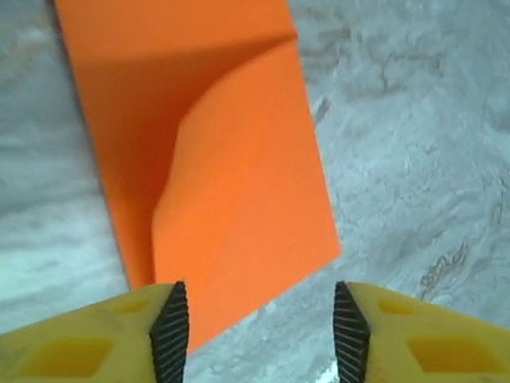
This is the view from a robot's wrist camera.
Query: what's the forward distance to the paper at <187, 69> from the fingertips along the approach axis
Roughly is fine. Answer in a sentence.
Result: To be level with the paper at <187, 69>, the gripper must still advance 9 cm.
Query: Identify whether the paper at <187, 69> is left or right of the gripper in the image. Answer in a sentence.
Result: Aligning the TCP with the paper at <187, 69> requires a shift to the left.
